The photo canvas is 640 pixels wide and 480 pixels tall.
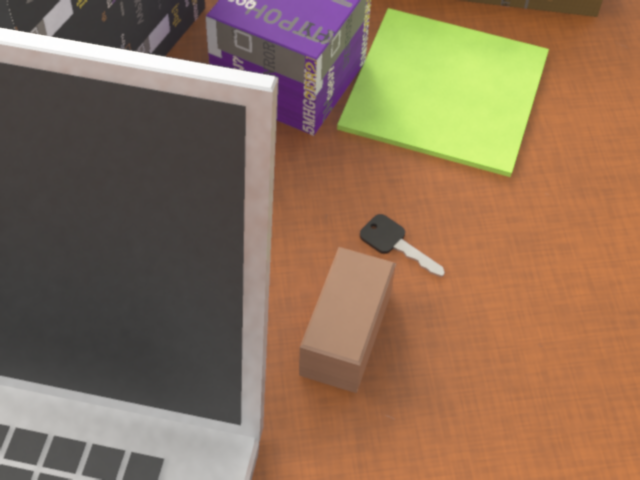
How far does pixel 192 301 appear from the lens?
17.70 inches

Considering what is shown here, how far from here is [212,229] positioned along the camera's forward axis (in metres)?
0.416

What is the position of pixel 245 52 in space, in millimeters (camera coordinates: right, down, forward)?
(-42, -106, 610)

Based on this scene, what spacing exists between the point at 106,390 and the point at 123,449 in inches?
1.13

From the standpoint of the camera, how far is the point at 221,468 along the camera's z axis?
505 millimetres

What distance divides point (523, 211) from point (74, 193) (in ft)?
0.938

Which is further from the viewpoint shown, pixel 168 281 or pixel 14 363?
pixel 14 363

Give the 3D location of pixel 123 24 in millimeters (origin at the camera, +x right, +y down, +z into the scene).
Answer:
(-110, -121, 607)

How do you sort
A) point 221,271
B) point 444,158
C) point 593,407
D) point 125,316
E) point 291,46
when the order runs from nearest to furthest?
point 221,271 → point 125,316 → point 593,407 → point 291,46 → point 444,158

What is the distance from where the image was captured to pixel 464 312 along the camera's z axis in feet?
1.876

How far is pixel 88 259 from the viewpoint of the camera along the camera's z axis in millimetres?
444

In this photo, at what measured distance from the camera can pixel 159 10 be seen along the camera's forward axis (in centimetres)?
63.9

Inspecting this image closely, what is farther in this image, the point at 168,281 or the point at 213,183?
the point at 168,281

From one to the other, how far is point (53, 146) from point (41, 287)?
8.6 centimetres

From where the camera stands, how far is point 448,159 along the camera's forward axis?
631mm

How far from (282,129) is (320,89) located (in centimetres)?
4.1

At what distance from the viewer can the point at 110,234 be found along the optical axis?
16.92 inches
